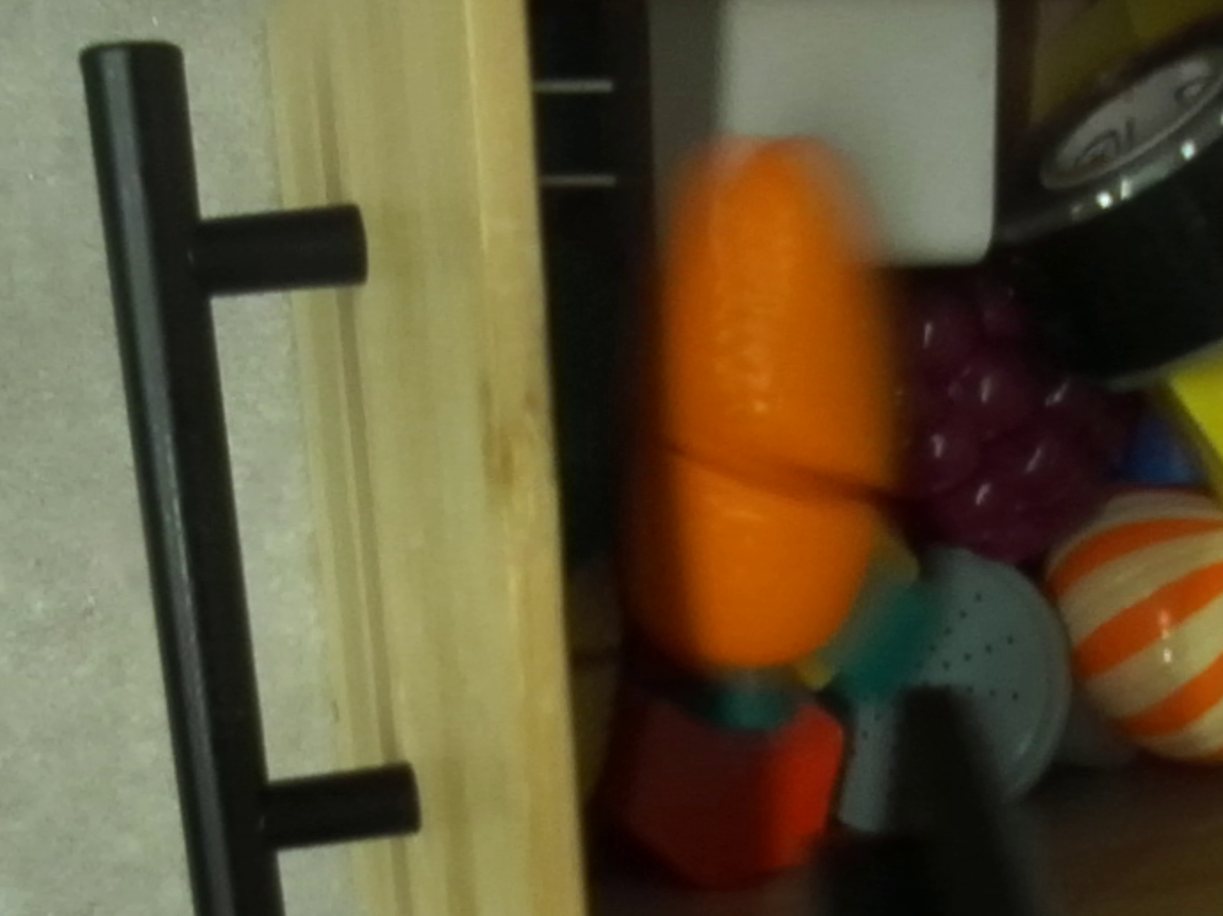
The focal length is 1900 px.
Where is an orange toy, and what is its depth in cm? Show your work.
Location: (764, 472)
Edges: (738, 668), (808, 141)
Size in pixels = √((808 − 738)² + (668 − 141)²) = 532 px
True size ≈ 7.2 cm
Depth = focal length × true size / size in pixels = 1900 × 7.2 / 532 = 25.7 cm
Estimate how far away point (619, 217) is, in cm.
27.1
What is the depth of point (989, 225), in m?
0.275
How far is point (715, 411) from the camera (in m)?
0.255
